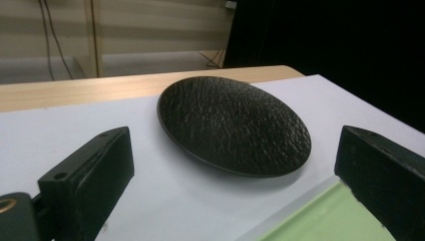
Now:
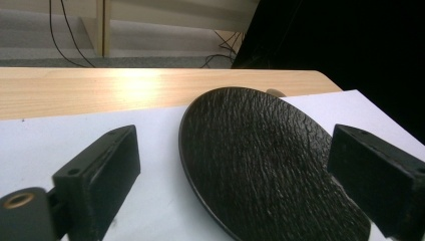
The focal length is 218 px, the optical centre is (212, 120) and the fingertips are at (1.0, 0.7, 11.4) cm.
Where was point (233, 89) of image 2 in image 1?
[200, 78]
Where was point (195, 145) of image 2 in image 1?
[171, 112]
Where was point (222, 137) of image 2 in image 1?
[192, 109]
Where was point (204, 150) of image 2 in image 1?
[177, 116]
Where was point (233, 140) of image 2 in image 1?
[201, 111]
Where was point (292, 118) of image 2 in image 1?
[252, 95]
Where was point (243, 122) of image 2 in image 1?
[210, 99]
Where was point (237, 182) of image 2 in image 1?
[204, 134]
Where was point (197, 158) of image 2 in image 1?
[172, 120]
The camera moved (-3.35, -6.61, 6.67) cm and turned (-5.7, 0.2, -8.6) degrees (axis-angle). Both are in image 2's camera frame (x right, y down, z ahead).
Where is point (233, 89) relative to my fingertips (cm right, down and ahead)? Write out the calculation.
In image 1: (200, 78)
Lens distortion: small
Without the rotation = (200, 78) rotated by (5.7, -0.2, 8.6) degrees = (207, 54)
Disparity in y = 54 − 89 = -35 px
Pixels from centre = 54 − 120 = -66 px
Depth = (focal length × move down − pixels from centre × move ahead) ÷ disparity = (218 × (-6.61) − (-66) × 6.67) ÷ (-35) = (-1440.98 − (-440.22)) ÷ (-35) = -1000.76 ÷ (-35) = 28.6 cm
Right of the camera = (x − centre x) × depth ÷ focal length = (233 − 212) × 28.6 ÷ 218 = 2.8 cm
Down from the camera = (y − centre y) × depth ÷ focal length = (89 − 120) × 28.6 ÷ 218 = -4.1 cm
From the fingertips = (right, down, depth) − fingertips = (2.8, -4.1, 28.6) − (1.0, 0.7, 11.4) = (1.8, -4.8, 17.2) cm
Would closing now pinch that exact spot? no
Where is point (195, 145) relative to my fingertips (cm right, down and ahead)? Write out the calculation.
In image 1: (171, 112)
Lens distortion: small
Without the rotation = (171, 112) rotated by (5.7, -0.2, 8.6) degrees = (173, 84)
Disparity in y = 84 − 145 = -61 px
Pixels from centre = 84 − 120 = -36 px
Depth = (focal length × move down − pixels from centre × move ahead) ÷ disparity = (218 × (-6.61) − (-36) × 6.67) ÷ (-61) = (-1440.98 − (-240.12)) ÷ (-61) = -1200.86 ÷ (-61) = 19.7 cm
Right of the camera = (x − centre x) × depth ÷ focal length = (195 − 212) × 19.7 ÷ 218 = -1.5 cm
Down from the camera = (y − centre y) × depth ÷ focal length = (145 − 120) × 19.7 ÷ 218 = 2.3 cm
From the fingertips = (right, down, depth) − fingertips = (-1.5, 2.3, 19.7) − (1.0, 0.7, 11.4) = (-2.5, 1.6, 8.3) cm
Would closing now pinch that exact spot? no
